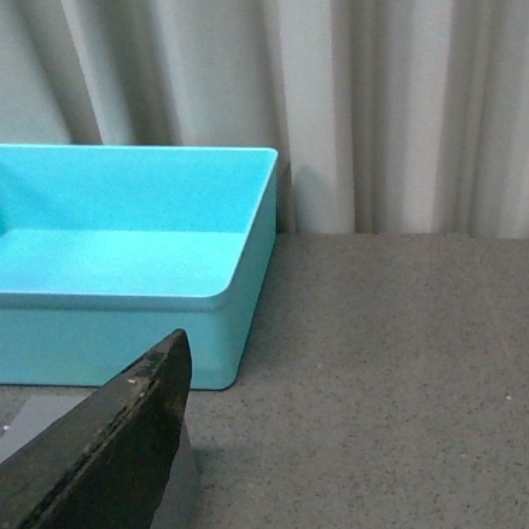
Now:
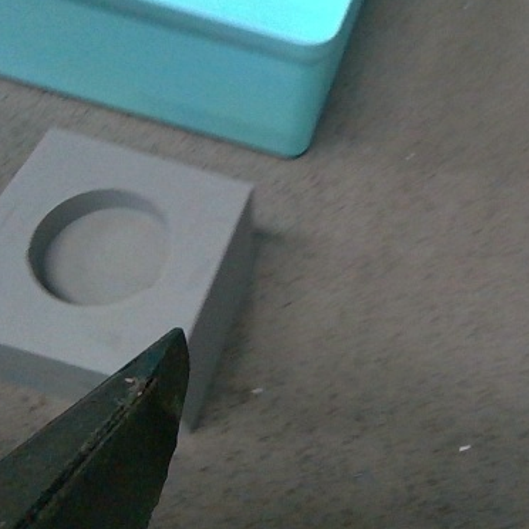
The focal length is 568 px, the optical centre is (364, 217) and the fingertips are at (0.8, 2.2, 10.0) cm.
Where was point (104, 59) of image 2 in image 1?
[68, 347]
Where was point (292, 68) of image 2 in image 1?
[207, 317]
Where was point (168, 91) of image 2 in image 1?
[119, 360]
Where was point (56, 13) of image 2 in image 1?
[31, 320]
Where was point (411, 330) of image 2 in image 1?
[335, 500]
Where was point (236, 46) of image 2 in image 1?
[163, 313]
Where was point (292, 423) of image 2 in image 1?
out of view
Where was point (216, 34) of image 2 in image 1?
[146, 308]
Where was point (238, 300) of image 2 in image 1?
[189, 510]
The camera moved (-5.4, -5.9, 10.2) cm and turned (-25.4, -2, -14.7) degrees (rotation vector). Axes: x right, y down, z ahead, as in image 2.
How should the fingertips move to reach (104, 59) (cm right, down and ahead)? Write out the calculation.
Same point in image 1: (68, 347)
Lens distortion: small
Without the rotation = (68, 347) rotated by (25.4, 2, 14.7) degrees = (95, 15)
Shift in y = 15 - 59 = -44 px
Pixels from centre = 15 - 217 = -202 px
Depth = (focal length * move down - pixels from centre * move ahead) / shift = (568 * (-5.9) - (-202) * 10.2) / (-44) = (-3351.2 - (-2060.4)) / (-44) = -1290.8 / (-44) = 29.3 cm
Right of the camera: about -13.6 cm
Down from the camera: about -8.2 cm
Offset = (right, down, depth) - fingertips = (-13.6, -8.2, 29.3) - (0.8, 2.2, 10.0) = (-14.4, -10.4, 19.3) cm
Between the fingers? no
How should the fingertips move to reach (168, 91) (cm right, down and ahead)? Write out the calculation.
Same point in image 1: (119, 360)
Lens distortion: small
Without the rotation = (119, 360) rotated by (25.4, 2, 14.7) degrees = (144, 42)
Shift in y = 42 - 91 = -49 px
Pixels from centre = 42 - 217 = -175 px
Depth = (focal length * move down - pixels from centre * move ahead) / shift = (568 * (-5.9) - (-175) * 10.2) / (-49) = (-3351.2 - (-1785)) / (-49) = -1566.2 / (-49) = 32.0 cm
Right of the camera = (x - centre x) * depth / focal length = (168 - 364) * 32.0 / 568 = -11.0 cm
Down from the camera = (y - centre y) * depth / focal length = (91 - 217) * 32.0 / 568 = -7.1 cm
Offset = (right, down, depth) - fingertips = (-11.0, -7.1, 32.0) - (0.8, 2.2, 10.0) = (-11.8, -9.3, 22.0) cm
Between the fingers? no
